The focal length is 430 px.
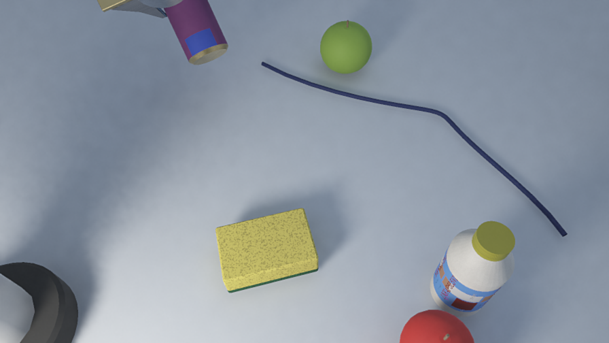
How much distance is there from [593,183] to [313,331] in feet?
1.233

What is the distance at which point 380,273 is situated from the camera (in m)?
0.450

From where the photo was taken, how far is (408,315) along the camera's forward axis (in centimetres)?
42.4

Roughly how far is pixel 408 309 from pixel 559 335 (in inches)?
5.63

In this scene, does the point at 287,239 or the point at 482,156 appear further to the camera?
the point at 482,156

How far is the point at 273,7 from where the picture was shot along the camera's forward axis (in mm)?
734

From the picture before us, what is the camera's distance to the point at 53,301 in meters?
0.404

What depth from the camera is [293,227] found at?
44.8 centimetres

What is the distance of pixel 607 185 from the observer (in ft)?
1.666

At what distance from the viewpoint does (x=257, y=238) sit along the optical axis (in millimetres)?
442

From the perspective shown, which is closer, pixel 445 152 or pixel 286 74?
pixel 445 152

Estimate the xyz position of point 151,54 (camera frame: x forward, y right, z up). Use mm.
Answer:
(668, -239, 182)

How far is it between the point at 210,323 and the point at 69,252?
0.184 m

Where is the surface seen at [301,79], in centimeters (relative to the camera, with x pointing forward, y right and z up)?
(61.9, -0.4, 13.3)

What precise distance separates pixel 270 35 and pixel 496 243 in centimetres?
49.1

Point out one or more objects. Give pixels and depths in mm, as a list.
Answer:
- bottle (474, 269): 355 mm
- sponge (266, 250): 434 mm

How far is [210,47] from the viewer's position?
0.507 metres

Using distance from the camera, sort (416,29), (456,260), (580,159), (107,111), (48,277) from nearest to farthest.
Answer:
(456,260) < (48,277) < (580,159) < (107,111) < (416,29)
